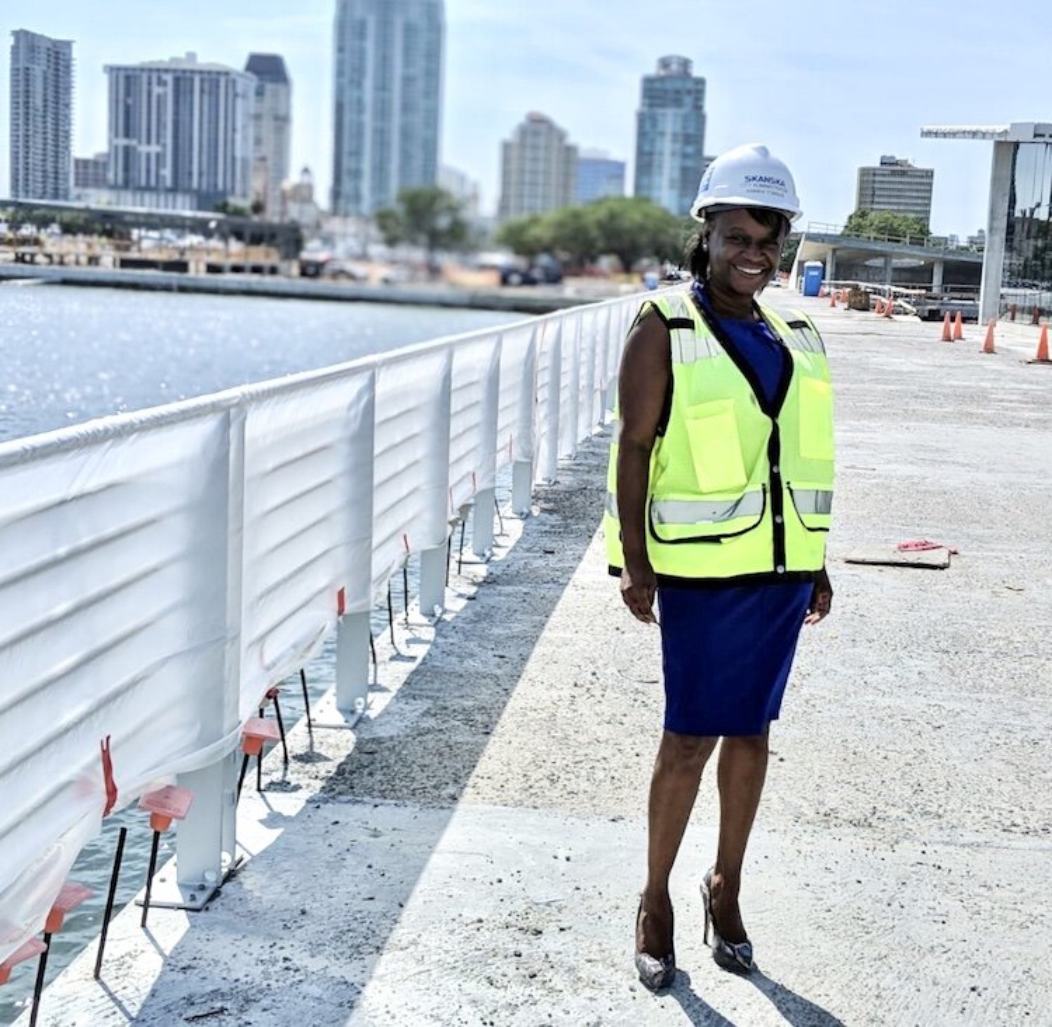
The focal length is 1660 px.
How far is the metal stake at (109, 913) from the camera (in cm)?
398.6
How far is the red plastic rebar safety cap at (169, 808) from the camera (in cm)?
419.5
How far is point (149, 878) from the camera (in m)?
4.188
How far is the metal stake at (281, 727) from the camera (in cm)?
547.5
